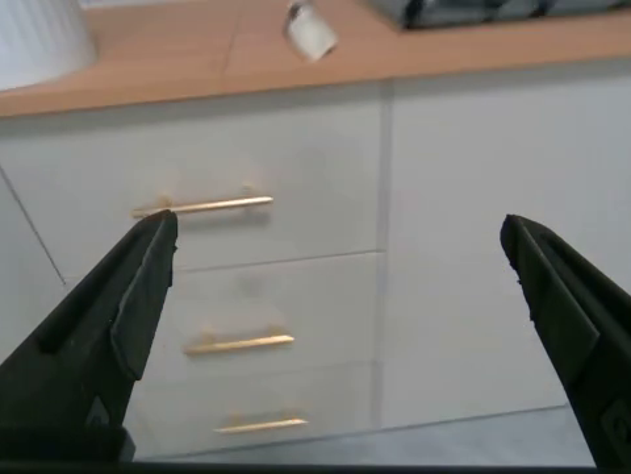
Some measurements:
At what distance from the camera does the spot at pixel column 23, row 407 appear?
Options: 38 mm | 110 mm | 65 mm
65 mm
At what distance from the camera does the spot at pixel column 333, row 105 appear?
Options: 452 mm | 900 mm | 227 mm
452 mm
At what distance from the camera does the spot at pixel column 559, row 120 appear?
Options: 893 mm | 503 mm
503 mm
At what distance from the camera does the spot at pixel column 180, row 369 appear?
Options: 468 mm | 664 mm
664 mm
